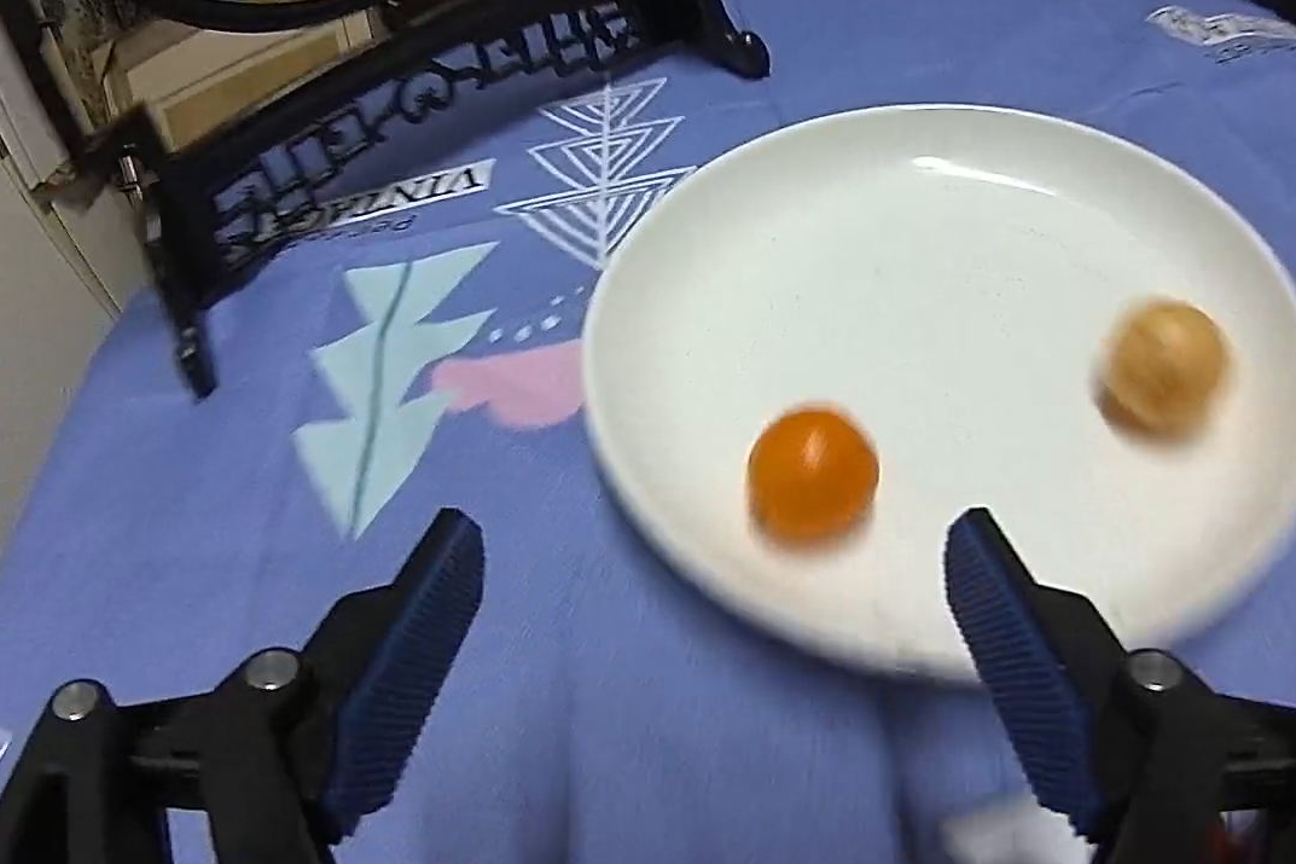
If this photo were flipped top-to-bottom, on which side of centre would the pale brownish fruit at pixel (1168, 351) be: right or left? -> right
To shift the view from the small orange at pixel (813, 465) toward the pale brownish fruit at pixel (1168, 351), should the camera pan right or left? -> right
